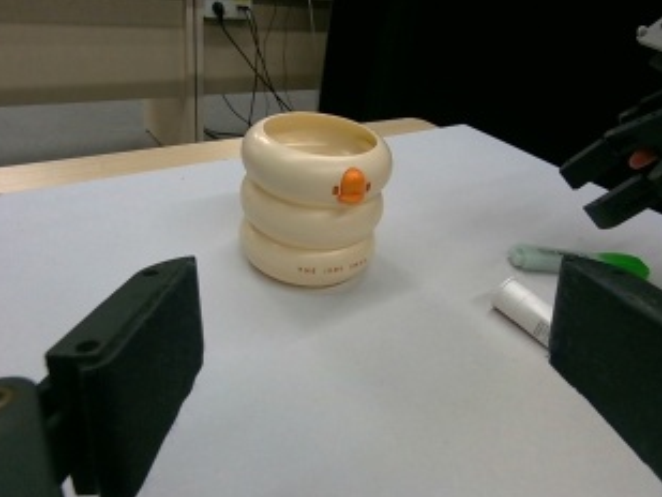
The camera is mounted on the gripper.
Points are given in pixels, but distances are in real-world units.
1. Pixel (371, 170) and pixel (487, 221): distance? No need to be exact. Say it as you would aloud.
Twenty-one centimetres
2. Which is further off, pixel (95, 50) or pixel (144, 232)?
Pixel (95, 50)
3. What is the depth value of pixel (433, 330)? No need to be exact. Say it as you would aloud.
Thirty-one centimetres
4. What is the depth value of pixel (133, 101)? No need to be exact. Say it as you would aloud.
Two hundred fifty centimetres
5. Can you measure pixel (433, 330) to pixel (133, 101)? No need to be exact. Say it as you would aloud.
Two hundred sixty-one centimetres
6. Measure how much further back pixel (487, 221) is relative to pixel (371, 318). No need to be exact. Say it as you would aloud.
Fourteen centimetres
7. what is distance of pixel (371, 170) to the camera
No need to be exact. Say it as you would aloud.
Twenty-nine centimetres
